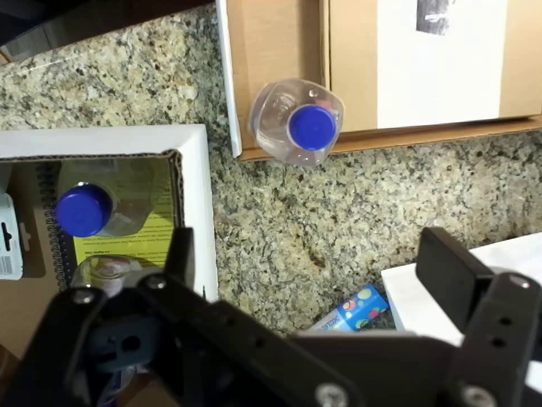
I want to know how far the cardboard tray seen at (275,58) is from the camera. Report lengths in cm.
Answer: ~43.8 centimeters
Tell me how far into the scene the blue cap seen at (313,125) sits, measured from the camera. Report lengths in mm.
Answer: ~278 millimeters
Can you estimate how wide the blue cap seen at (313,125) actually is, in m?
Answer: ~0.032 meters
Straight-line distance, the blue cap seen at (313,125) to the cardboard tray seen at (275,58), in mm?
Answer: ~189 millimeters
